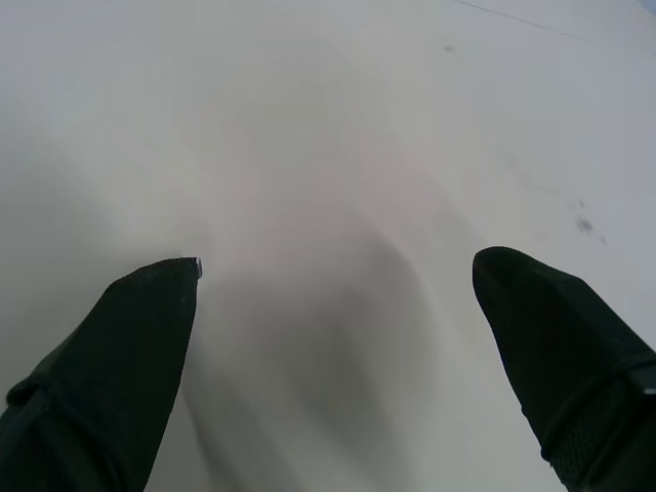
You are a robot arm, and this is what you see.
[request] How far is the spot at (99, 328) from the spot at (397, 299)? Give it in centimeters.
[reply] 8.4 cm
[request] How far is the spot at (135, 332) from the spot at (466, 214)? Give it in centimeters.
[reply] 12.7 cm
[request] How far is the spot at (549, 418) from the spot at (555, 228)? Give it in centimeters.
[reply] 12.5 cm
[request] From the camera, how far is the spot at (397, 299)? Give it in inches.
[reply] 4.9 in
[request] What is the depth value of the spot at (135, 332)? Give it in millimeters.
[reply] 66 mm
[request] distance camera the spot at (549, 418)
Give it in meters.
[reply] 0.069 m
